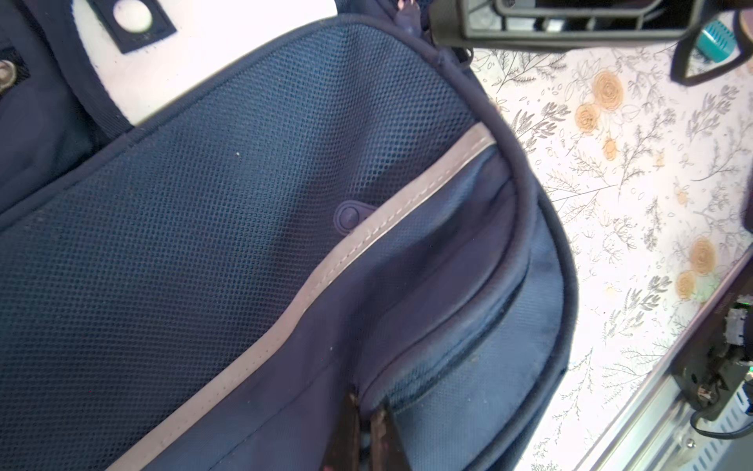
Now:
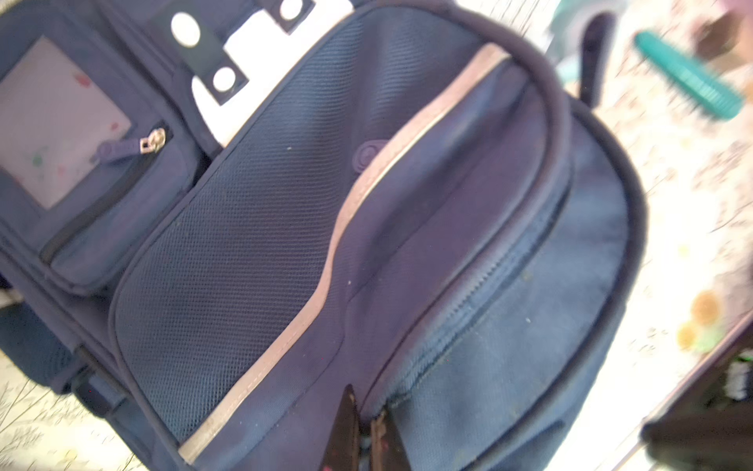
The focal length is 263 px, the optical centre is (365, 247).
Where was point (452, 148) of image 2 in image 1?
moved
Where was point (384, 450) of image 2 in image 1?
on the gripper
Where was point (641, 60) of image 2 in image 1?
out of view
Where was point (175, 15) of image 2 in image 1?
out of view
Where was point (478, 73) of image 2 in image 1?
moved
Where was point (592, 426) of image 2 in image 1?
[603, 385]
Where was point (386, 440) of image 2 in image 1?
on the gripper
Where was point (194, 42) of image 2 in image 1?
out of view
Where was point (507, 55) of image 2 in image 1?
moved
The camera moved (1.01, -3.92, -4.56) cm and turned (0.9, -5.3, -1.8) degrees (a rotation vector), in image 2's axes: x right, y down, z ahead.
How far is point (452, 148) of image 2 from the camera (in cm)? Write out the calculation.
In image 1: it moved, so can't triangulate
Depth by eye ≈ 7.6 cm
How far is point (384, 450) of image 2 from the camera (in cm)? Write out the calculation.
In image 1: it moves with the camera, so can't triangulate
Depth by eye ≈ 6.4 cm
